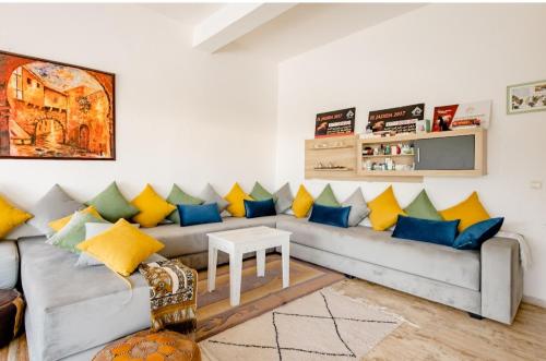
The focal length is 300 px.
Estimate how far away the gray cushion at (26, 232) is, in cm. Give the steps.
Opposite edges: (4, 238), (41, 232)
Physical size ≈ 37.1 cm
Size in pixels = √((41 − 4)² + (238 − 232)²) = 37 px
Distance = focal length × physical size / size in pixels = 300 × 37.1 / 37 = 300.8 cm
